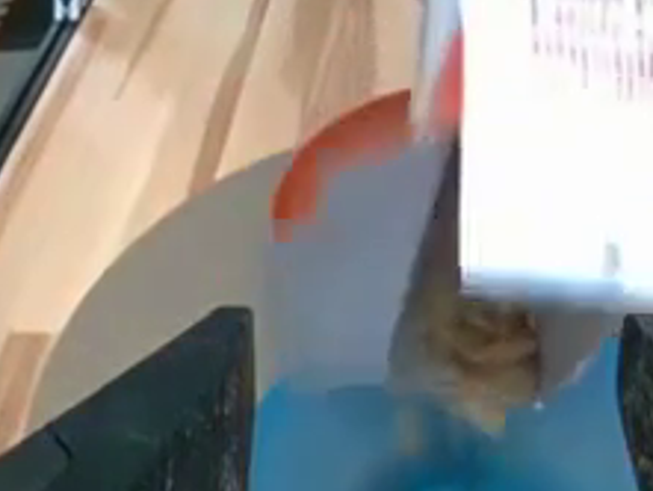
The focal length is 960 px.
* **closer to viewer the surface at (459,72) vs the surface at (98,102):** surface at (459,72)
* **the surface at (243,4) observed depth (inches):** 28
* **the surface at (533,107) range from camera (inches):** 7
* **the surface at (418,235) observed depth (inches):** 8
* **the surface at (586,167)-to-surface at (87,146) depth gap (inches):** 17
